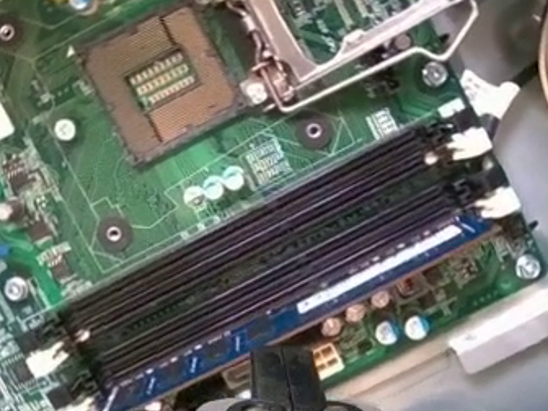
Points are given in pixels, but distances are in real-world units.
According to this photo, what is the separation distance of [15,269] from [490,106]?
0.168 meters

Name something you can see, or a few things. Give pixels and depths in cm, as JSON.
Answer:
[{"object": "ram", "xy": [366, 276], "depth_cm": 19.6}]

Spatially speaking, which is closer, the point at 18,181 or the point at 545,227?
the point at 18,181

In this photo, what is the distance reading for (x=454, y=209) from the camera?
21.0cm

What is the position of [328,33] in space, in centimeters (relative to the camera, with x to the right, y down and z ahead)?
(1.7, -5.6, 20.9)

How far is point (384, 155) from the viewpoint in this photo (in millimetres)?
210

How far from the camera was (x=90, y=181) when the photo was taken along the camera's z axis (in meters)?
0.212

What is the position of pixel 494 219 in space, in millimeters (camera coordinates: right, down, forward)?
(67, 4, 200)

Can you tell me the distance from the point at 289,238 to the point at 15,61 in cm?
10.7

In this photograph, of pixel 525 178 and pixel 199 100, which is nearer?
pixel 199 100

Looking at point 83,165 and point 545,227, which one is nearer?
point 83,165

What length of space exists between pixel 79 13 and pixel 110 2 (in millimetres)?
11

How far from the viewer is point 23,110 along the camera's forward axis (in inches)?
8.19

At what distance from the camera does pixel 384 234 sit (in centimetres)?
21.3

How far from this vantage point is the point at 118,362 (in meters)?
0.213

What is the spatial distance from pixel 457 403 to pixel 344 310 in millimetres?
69

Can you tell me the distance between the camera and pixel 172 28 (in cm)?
20.5

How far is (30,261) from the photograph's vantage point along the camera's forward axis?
214 millimetres
